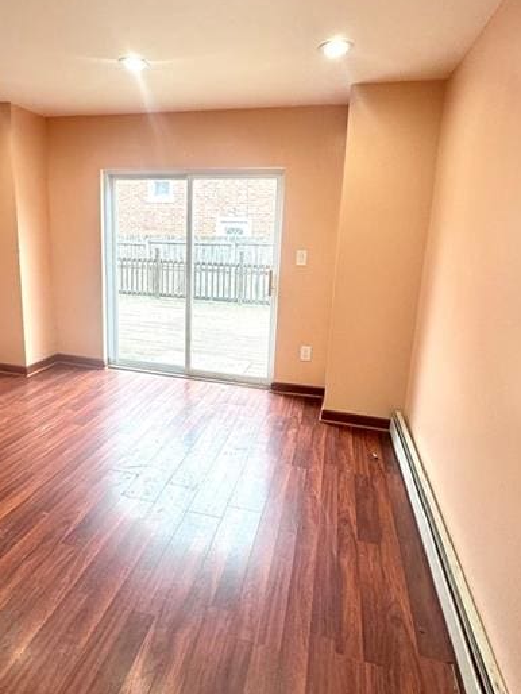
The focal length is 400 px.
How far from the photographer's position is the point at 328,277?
133 inches

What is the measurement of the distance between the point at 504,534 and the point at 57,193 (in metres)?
4.13

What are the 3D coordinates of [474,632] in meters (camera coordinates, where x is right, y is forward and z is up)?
(0.67, 1.45, -0.90)

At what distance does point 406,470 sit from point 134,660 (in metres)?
1.74

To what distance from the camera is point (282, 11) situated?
5.50 feet

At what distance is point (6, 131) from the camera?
3066 millimetres

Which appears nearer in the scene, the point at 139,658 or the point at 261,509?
the point at 139,658

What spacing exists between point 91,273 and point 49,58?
1.98 meters

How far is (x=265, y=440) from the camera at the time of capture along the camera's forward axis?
2.89 m

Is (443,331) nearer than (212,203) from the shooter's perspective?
Yes

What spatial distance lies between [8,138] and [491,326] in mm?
3797

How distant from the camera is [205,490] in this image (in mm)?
2299

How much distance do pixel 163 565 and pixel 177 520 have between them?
10.7 inches

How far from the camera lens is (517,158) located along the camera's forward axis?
140 cm

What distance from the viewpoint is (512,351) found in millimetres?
1365

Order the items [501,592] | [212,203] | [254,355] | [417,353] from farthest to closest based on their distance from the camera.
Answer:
[254,355], [212,203], [417,353], [501,592]

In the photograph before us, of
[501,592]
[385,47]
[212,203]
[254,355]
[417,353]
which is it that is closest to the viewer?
[501,592]

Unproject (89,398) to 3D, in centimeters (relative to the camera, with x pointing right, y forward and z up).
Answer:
(-148, 335, -42)

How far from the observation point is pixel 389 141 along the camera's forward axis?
2.63 m

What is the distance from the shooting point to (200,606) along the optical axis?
5.36ft

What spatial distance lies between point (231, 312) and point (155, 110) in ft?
6.48

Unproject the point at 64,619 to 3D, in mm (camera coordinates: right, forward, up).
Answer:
(-734, 1515, -986)

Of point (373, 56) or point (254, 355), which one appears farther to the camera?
point (254, 355)
